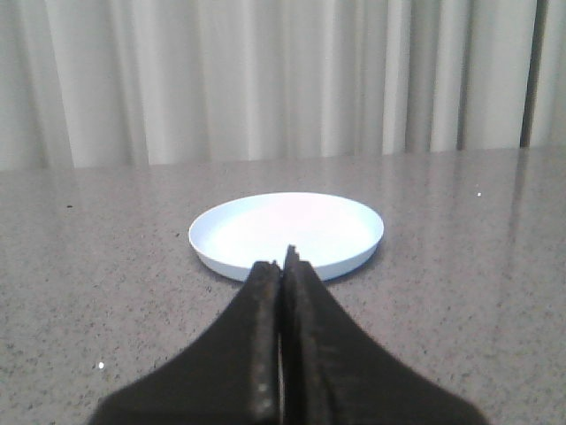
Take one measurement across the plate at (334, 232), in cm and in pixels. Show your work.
Actual span ~ 17.6 cm
Opposite edges: (188, 237), (381, 235)
Span in pixels = sqrt((381 - 188)**2 + (237 - 235)**2) = 193 px
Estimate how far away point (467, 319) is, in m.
0.298
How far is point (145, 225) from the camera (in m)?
0.484
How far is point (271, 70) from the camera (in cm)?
72.6
